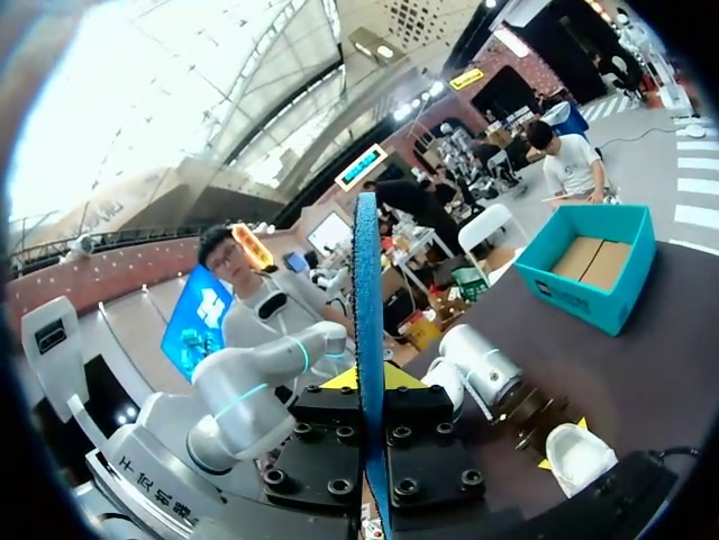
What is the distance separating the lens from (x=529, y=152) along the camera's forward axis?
3.65m

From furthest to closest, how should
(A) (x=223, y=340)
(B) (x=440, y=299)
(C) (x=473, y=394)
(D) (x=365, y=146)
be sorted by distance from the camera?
(D) (x=365, y=146) → (B) (x=440, y=299) → (A) (x=223, y=340) → (C) (x=473, y=394)

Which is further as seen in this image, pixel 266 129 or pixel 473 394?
pixel 266 129

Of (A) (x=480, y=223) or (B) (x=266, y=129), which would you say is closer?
(A) (x=480, y=223)

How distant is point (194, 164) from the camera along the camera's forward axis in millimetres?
3493

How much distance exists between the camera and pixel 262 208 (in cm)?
655.0

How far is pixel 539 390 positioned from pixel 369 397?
1.778ft

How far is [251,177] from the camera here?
527.6cm

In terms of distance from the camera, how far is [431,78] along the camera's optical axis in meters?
4.64

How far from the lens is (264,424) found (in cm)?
28.7

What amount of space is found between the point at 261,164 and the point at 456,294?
5833 millimetres

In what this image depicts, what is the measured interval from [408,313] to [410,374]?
1742 mm

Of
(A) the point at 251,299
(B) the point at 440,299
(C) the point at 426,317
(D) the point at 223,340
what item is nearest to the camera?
(A) the point at 251,299

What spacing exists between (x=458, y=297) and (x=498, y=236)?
1319mm

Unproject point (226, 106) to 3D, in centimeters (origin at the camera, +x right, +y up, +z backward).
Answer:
(-304.1, 347.4, -314.9)

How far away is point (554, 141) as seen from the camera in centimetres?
100.8

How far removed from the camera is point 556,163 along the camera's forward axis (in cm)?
114.3

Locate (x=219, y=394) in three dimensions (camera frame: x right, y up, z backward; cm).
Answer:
(-25.0, -18.8, -28.5)

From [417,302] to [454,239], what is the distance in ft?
2.81

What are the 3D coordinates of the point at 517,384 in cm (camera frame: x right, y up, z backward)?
(26.4, -20.0, -35.1)

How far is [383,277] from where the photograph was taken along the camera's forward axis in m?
2.70

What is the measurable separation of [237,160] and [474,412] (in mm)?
6251

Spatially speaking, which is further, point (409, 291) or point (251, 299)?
point (409, 291)
